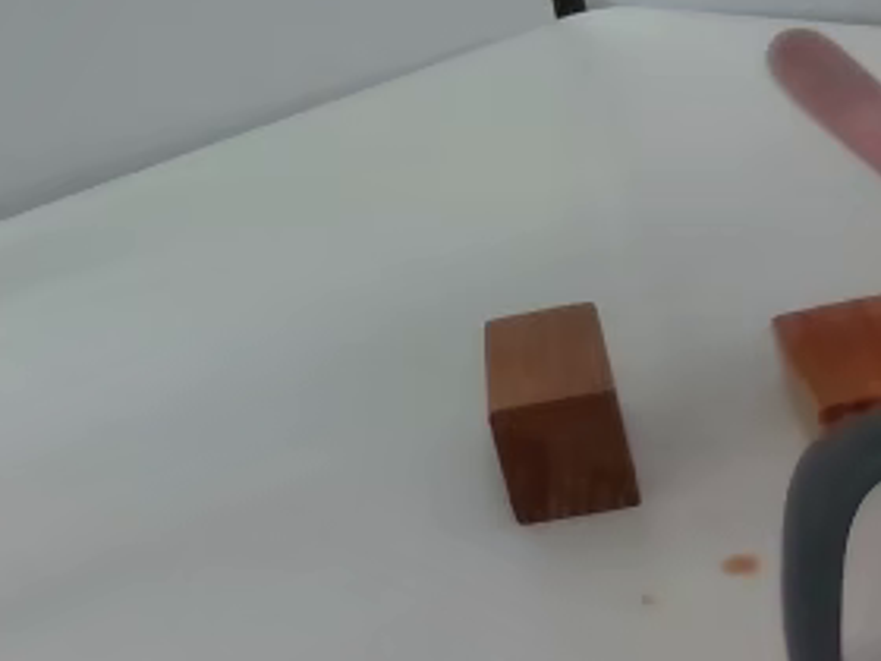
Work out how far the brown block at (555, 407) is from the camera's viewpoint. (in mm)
~443 mm
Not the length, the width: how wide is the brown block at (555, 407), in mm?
~29 mm
